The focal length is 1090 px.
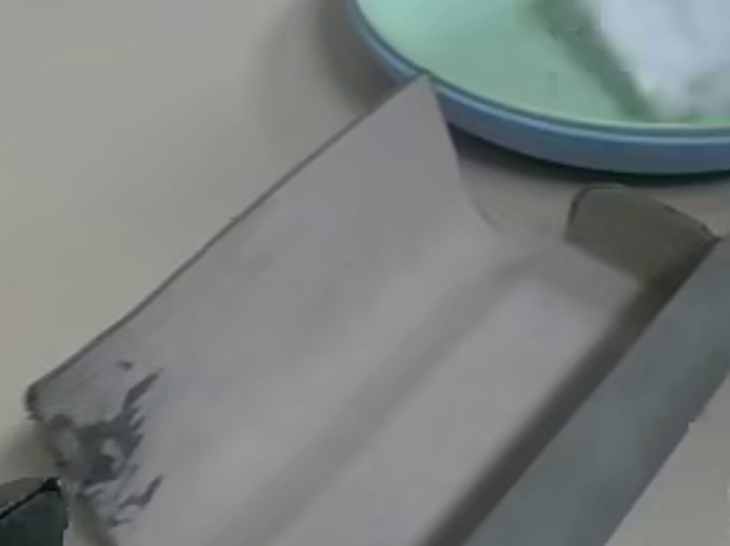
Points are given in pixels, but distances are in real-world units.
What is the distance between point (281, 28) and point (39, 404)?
0.23 meters

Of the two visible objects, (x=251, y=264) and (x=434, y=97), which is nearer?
(x=251, y=264)

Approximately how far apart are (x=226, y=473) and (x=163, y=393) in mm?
25

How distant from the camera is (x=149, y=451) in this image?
233 millimetres

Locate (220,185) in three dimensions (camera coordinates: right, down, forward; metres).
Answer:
(-0.044, -0.026, 0.334)

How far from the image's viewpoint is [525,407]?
259mm

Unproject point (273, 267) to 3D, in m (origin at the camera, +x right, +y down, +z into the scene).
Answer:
(-0.022, -0.001, 0.257)

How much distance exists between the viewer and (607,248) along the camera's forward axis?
296mm

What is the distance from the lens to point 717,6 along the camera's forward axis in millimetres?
382

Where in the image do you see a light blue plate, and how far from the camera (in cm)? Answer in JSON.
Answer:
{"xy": [569, 141], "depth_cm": 31.9}

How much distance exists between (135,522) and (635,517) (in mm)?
110

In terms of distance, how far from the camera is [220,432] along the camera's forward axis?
247mm

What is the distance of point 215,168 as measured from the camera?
0.34 metres

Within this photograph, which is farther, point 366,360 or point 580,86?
point 580,86

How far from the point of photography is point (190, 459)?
0.24 metres

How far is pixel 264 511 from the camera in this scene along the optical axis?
23.8 centimetres

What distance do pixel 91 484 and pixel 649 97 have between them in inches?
8.56
